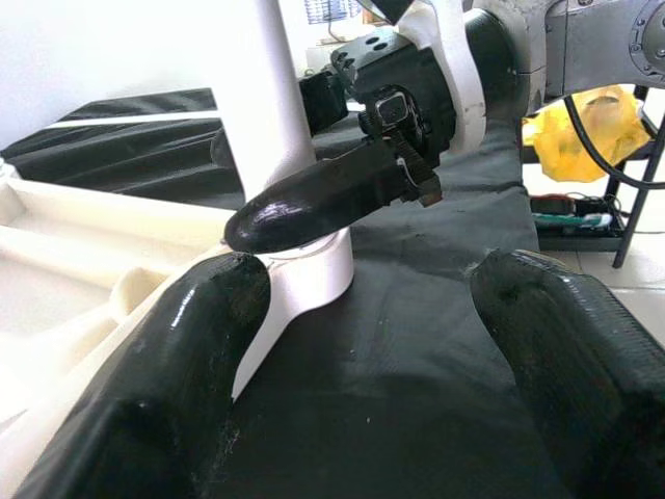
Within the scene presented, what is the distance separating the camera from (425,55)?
145 millimetres

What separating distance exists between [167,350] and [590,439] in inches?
2.49

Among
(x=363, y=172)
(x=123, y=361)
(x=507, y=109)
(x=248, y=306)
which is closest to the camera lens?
(x=123, y=361)

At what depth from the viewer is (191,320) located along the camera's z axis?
6.7 centimetres

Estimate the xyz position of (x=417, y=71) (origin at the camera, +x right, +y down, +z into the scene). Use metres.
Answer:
(0.029, -0.063, 0.146)

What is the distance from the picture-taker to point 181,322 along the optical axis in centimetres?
6.6

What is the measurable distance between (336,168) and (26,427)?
11.0 centimetres

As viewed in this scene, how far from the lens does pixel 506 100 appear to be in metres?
0.169

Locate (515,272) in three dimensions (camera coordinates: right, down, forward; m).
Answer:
(0.035, 0.004, 0.082)

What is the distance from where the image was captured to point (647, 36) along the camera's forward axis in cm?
15.2

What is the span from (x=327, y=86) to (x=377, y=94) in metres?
0.041

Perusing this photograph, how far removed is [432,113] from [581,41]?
0.067 meters

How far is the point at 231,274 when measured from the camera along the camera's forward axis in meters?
0.081

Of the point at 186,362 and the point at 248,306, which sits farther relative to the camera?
the point at 248,306

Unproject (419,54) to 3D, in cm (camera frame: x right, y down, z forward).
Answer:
(2.9, -6.8, 14.6)

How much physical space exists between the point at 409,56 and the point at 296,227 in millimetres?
73

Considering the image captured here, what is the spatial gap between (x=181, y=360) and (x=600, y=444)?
0.062 metres

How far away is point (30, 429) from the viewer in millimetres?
108

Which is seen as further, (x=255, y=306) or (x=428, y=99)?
(x=428, y=99)

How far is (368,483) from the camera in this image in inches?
4.78

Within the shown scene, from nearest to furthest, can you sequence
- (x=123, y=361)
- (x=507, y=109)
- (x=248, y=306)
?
(x=123, y=361)
(x=248, y=306)
(x=507, y=109)

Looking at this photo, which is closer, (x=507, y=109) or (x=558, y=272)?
(x=558, y=272)

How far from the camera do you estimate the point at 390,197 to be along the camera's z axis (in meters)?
0.139
